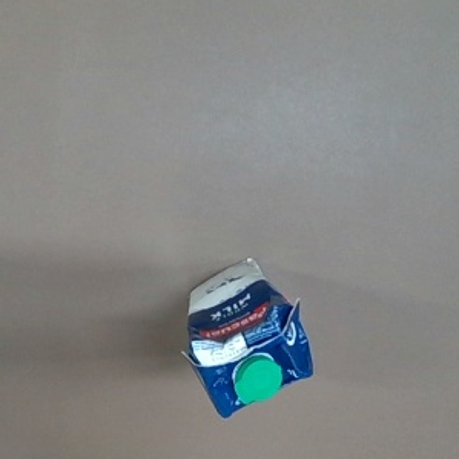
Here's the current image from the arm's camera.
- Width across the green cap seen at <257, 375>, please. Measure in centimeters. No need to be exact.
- roughly 3 cm
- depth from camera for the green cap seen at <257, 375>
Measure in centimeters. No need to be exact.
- roughly 40 cm
